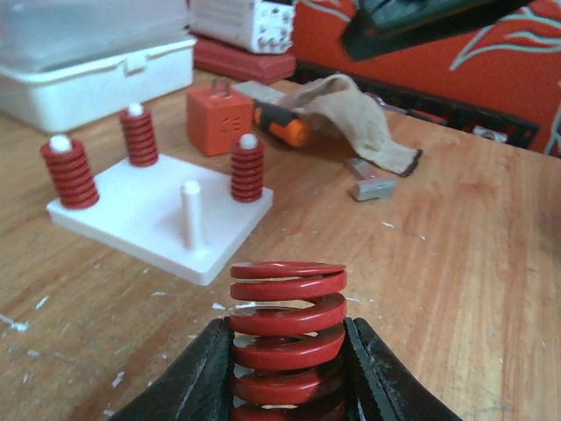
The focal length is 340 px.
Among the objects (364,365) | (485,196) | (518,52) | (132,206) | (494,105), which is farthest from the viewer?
(494,105)

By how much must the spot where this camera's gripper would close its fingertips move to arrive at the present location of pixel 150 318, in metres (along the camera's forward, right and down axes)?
(0.134, -0.093, 0.037)

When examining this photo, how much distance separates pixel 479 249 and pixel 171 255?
0.272 meters

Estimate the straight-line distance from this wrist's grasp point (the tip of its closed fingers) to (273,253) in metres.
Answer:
0.192

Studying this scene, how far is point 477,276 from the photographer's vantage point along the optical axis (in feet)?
0.940

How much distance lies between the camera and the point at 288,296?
73mm

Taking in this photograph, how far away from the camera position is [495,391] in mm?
211

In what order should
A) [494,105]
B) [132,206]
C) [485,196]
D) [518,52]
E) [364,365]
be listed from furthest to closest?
1. [494,105]
2. [518,52]
3. [485,196]
4. [132,206]
5. [364,365]

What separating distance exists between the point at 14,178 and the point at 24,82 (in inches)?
4.16

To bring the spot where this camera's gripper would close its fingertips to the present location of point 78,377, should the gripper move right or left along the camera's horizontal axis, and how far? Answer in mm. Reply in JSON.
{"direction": "left", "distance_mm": 121}

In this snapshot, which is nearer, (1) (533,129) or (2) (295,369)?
(2) (295,369)

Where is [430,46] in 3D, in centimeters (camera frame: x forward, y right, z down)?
(57.2, 24.4, -28.4)

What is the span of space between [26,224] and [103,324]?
136 millimetres

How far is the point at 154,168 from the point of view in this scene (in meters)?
0.343

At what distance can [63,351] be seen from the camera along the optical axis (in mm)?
206

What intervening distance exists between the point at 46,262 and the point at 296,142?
27.8 centimetres

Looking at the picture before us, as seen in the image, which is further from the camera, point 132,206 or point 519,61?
point 519,61

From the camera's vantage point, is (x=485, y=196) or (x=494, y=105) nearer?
(x=485, y=196)

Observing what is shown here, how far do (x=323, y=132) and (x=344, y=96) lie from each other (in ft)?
0.245

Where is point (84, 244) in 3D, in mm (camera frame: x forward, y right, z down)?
(276, -164, 24)

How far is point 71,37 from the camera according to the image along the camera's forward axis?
0.375m

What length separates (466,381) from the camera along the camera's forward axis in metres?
0.214

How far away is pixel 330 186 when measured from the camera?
1.227 feet

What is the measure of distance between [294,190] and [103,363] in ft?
0.749

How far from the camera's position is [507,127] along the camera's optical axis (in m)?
0.539

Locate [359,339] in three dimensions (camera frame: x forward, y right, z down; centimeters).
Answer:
(7.5, 1.6, 2.8)

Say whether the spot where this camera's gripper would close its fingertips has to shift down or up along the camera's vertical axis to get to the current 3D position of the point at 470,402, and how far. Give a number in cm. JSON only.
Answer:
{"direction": "down", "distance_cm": 8.0}
